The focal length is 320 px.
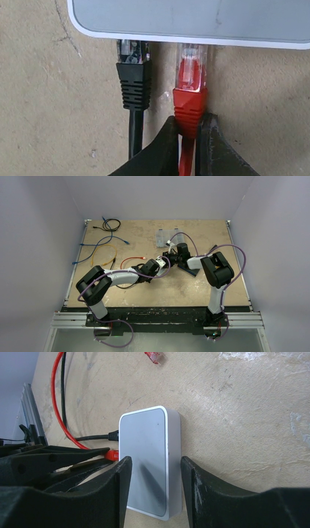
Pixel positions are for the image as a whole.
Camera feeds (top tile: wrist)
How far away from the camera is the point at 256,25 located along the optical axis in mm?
109

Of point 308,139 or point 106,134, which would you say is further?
point 106,134

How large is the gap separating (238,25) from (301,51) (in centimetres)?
3.5

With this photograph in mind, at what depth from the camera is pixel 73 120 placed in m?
0.180

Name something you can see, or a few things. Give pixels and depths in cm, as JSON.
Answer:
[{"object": "black plug", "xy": [133, 71], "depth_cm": 14.2}, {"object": "red plug", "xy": [191, 75], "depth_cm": 13.3}]

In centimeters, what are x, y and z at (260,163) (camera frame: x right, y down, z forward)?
(4.9, 3.6, 14.8)

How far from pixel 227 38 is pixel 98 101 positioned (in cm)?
8.2

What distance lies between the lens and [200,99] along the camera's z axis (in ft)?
0.443

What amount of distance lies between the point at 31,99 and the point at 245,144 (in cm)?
11.6

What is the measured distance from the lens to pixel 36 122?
7.47 inches

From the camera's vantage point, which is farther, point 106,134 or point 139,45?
point 106,134

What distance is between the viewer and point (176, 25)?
11.9cm

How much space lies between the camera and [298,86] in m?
0.131

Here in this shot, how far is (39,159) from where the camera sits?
0.197m

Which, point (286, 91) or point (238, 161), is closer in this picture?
point (238, 161)

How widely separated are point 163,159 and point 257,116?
0.066 m

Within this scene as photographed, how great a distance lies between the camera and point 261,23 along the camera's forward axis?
0.356ft

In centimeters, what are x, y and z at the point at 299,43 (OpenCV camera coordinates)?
(5.1, -1.6, 10.6)
